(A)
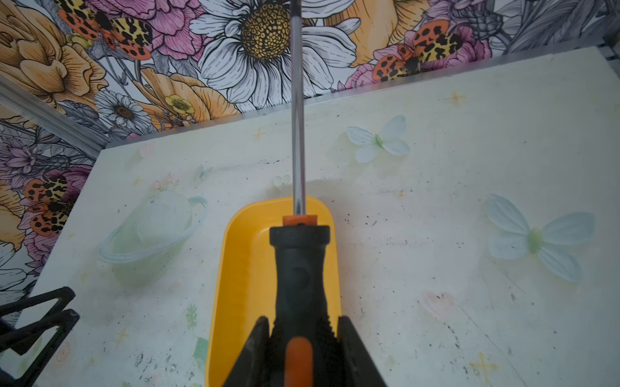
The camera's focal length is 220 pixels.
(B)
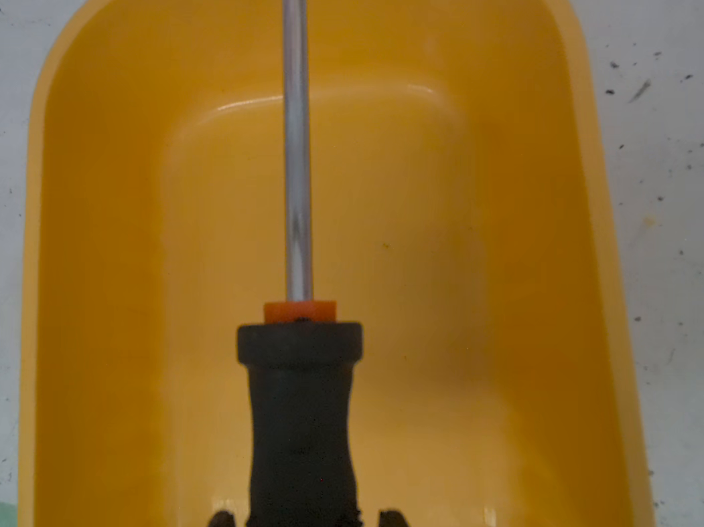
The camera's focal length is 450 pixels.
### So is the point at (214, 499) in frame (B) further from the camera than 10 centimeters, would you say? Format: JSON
{"result": true}

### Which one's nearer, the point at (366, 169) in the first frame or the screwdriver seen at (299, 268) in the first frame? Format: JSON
{"result": "screwdriver seen at (299, 268) in the first frame"}

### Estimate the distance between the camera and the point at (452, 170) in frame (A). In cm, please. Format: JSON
{"result_cm": 32.6}

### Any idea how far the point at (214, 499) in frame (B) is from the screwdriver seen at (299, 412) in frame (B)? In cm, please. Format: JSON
{"result_cm": 12.0}

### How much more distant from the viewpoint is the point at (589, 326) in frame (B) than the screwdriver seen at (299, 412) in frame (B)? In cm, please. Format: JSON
{"result_cm": 4.4}

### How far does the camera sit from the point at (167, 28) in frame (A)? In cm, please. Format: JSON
{"result_cm": 38.5}

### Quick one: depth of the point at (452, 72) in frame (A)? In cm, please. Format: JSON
{"result_cm": 40.3}

